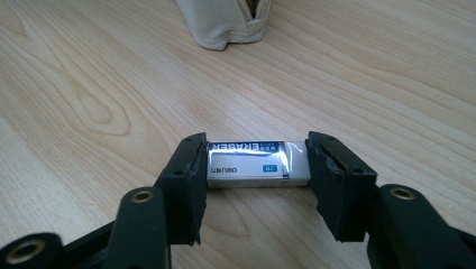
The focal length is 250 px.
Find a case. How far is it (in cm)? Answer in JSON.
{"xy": [225, 18], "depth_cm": 14.1}
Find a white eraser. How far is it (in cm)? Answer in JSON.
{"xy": [247, 163], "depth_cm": 8.9}
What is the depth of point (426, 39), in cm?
16.1
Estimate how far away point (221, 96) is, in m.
0.135
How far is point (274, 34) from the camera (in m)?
0.163
